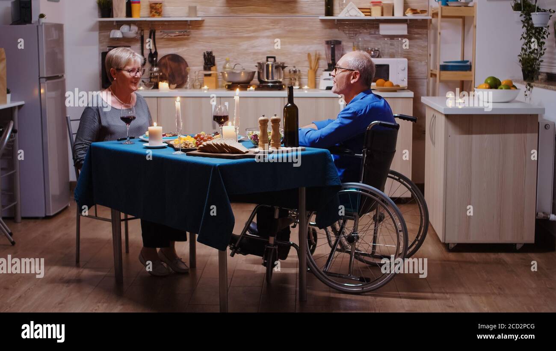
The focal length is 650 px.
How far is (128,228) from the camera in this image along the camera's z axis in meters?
4.14

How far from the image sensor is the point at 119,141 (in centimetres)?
332

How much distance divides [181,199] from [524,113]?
2156mm

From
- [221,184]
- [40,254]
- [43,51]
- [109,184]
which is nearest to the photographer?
[221,184]

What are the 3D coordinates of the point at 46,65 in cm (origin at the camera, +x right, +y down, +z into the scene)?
(-168, -80, 470)

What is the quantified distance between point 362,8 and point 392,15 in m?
0.28

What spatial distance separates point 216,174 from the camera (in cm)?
255

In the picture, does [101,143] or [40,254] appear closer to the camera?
[101,143]

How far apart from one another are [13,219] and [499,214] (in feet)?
11.2

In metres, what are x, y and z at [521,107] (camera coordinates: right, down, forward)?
(1.41, -0.39, 3.76)

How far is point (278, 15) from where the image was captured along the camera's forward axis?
5719 mm

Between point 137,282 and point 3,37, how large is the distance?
7.53 ft

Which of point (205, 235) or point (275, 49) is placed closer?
point (205, 235)

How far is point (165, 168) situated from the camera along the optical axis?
2.82 m

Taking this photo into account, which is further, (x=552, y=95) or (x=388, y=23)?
(x=388, y=23)

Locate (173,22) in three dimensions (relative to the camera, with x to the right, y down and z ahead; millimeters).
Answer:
(-935, -1363, 5773)

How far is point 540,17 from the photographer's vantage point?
416cm

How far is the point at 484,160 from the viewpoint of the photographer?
3830 millimetres

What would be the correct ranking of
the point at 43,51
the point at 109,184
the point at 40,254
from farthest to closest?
the point at 43,51 > the point at 40,254 > the point at 109,184

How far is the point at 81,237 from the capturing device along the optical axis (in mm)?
4352

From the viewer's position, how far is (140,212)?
9.79 feet

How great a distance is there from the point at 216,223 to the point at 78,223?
1421 mm

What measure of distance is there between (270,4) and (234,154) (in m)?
3.31
